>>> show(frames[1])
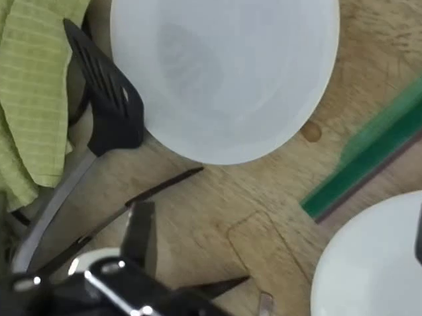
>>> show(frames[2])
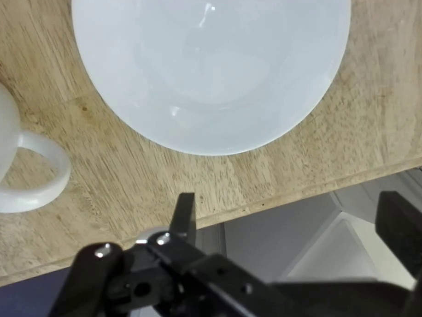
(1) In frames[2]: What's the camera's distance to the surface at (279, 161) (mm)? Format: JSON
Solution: {"answer_mm": 278}
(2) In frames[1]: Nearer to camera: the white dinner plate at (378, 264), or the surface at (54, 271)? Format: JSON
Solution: {"answer": "white dinner plate at (378, 264)"}
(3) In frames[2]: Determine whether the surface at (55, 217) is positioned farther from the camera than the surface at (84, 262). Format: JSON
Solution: {"answer": true}
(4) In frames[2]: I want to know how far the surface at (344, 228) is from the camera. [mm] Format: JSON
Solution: {"answer_mm": 409}
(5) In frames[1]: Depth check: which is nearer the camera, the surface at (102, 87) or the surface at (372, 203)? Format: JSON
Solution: {"answer": "surface at (372, 203)"}
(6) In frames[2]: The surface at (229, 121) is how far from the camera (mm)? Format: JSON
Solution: {"answer_mm": 247}
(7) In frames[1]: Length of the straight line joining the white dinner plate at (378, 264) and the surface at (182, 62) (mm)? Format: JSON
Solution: {"answer_mm": 182}
